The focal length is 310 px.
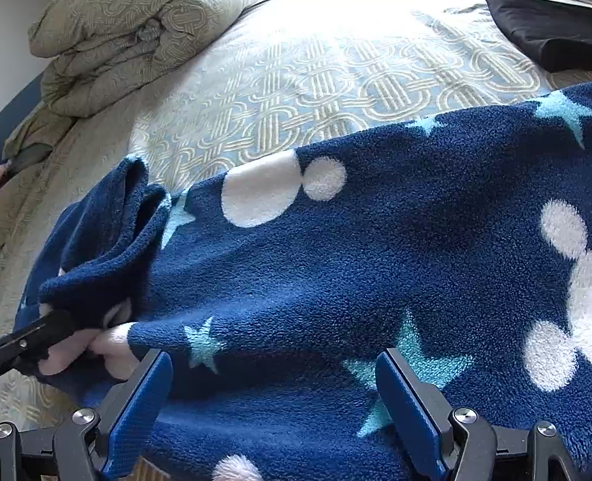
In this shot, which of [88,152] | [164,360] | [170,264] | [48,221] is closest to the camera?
[164,360]

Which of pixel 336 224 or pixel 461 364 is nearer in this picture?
pixel 461 364

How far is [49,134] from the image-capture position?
0.74m

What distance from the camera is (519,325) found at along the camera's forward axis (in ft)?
0.33

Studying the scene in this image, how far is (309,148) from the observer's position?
0.20m

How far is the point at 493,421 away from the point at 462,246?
0.257 ft

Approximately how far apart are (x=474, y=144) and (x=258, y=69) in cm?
37.6

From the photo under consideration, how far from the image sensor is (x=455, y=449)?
61 mm

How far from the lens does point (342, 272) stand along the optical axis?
14.8 centimetres

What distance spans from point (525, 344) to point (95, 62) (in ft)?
3.30

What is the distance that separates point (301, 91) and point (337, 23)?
233 mm

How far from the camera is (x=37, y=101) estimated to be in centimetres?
91.7

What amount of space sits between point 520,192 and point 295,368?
137 mm

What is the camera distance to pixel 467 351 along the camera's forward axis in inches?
4.21

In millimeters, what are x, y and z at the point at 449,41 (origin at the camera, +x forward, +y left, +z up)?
(289, -186, 242)

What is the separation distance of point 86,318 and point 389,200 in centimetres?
20.3

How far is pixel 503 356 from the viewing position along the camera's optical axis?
9.8cm

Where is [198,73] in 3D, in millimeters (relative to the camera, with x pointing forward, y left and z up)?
(538, 185, 335)

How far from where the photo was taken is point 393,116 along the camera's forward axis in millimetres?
248

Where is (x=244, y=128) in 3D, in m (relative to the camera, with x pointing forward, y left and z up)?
(0.329, 0.055, 0.125)

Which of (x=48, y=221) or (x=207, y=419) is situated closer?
(x=207, y=419)

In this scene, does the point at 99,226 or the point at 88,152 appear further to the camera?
the point at 88,152

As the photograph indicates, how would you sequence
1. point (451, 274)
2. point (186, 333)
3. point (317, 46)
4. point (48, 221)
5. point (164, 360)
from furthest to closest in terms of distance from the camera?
1. point (48, 221)
2. point (317, 46)
3. point (186, 333)
4. point (451, 274)
5. point (164, 360)
